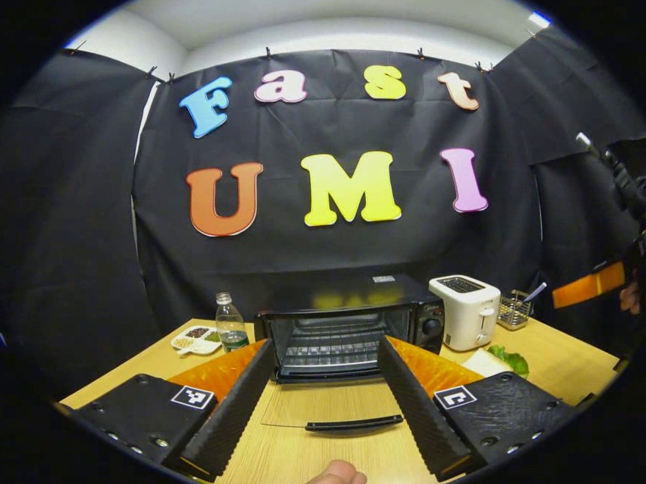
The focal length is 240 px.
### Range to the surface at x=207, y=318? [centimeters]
81.1

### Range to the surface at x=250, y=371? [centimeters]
9.4

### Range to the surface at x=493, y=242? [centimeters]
74.6

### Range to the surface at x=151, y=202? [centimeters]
74.6

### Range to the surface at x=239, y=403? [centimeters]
7.1

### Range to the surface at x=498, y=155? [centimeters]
71.2

